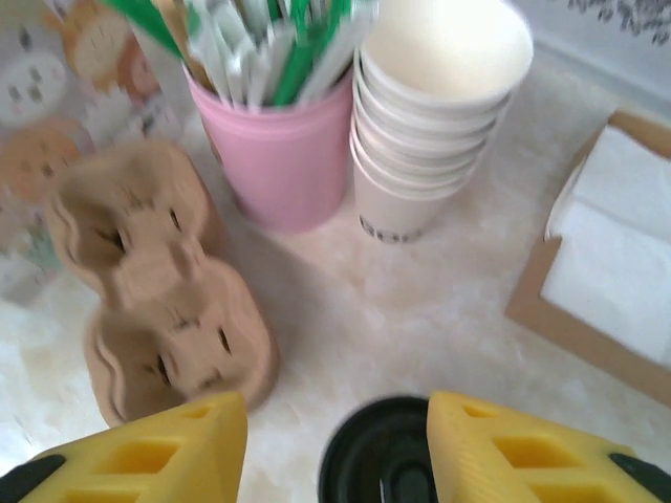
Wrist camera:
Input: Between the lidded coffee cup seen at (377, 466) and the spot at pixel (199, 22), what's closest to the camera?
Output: The spot at pixel (199, 22)
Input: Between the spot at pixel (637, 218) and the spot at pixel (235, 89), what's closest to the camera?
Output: The spot at pixel (235, 89)
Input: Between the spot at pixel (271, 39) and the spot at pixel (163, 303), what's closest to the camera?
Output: The spot at pixel (271, 39)
